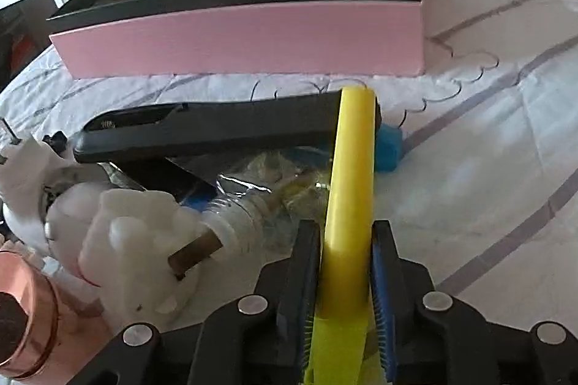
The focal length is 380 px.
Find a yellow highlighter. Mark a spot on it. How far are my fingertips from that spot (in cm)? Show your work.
Where the fingertips would meet: pixel (343, 242), depth ≈ 12.9 cm
Yellow highlighter: pixel (343, 308), depth ≈ 9.1 cm
Ahead = object depth - fingertip depth = 9.1 - 12.9 = -3.8 cm
Right of the fingertips ≈ 0.0 cm
Down from the fingertips ≈ 0.8 cm
Total distance = √(ahead² + right² + down²) = √((-3.8)² + 0.0² + 0.8²) = 3.9 cm
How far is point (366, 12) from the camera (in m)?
0.184
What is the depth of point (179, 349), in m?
0.063
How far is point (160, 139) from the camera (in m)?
0.153
